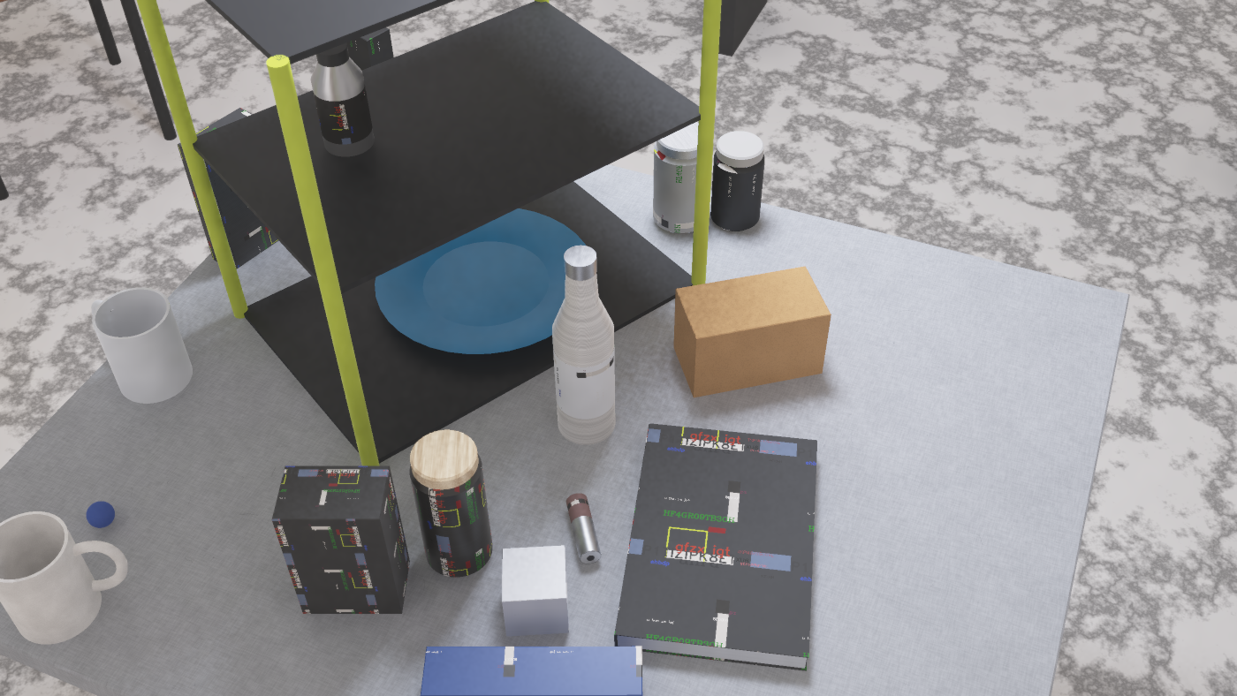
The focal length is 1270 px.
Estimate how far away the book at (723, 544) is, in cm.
117.9
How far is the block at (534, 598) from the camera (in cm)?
113.9
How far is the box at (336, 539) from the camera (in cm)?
114.0
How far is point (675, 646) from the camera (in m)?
1.120
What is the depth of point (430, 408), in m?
1.329
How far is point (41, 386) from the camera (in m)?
2.355
